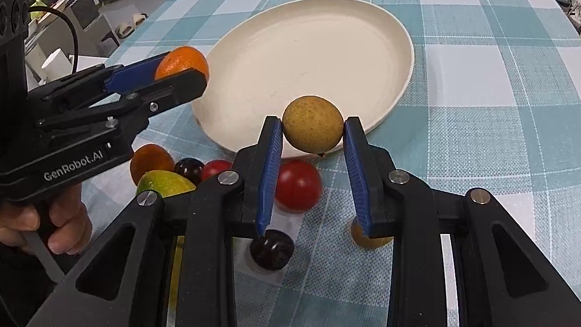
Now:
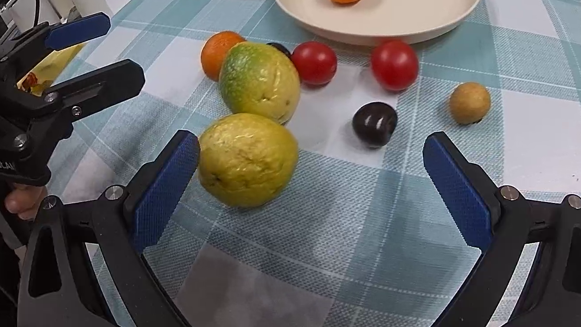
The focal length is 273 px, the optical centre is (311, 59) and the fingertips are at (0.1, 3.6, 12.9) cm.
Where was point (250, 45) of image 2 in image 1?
[154, 173]
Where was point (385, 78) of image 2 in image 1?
[285, 203]
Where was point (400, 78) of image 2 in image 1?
[302, 199]
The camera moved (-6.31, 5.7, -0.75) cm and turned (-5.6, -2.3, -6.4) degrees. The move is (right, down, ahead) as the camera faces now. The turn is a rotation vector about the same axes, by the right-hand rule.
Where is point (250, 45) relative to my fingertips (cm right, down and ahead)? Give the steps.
Match in image 1: (154, 173)
Lens distortion: too large to triangulate
Estimated depth ≈ 15.3 cm
Right of the camera = (x - centre x) * depth / focal length = (250 - 311) * 15.3 / 273 = -3.4 cm
Down from the camera = (y - centre y) * depth / focal length = (45 - 59) * 15.3 / 273 = -0.8 cm
From the fingertips = (right, down, depth) - fingertips = (-3.4, -0.8, 15.3) - (0.1, 3.6, 12.9) = (-3.5, -4.4, 2.4) cm
Is that point where the fingertips would close? no
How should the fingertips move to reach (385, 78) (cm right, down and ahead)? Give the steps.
Match in image 1: (285, 203)
Lens distortion: significant, but it mostly cancels in the depth
Without the rotation = (285, 203) rotated by (5.6, 2.3, 6.4) degrees = (283, 167)
Shift in x = 283 - 385 = -102 px
Pixels from centre = 283 - 311 = -28 px
Depth = (focal length * move right - pixels from centre * move ahead) / shift = (273 * (-6.31) - (-28) * (-0.75)) / (-102) = (-1722.63 - 21) / (-102) = -1743.63 / (-102) = 17.1 cm
Right of the camera ≈ 4.8 cm
Down from the camera ≈ 1.2 cm
From the fingertips = (right, down, depth) - fingertips = (4.8, 1.2, 17.1) - (0.1, 3.6, 12.9) = (4.7, -2.4, 4.2) cm
Is that point where the fingertips would close? no
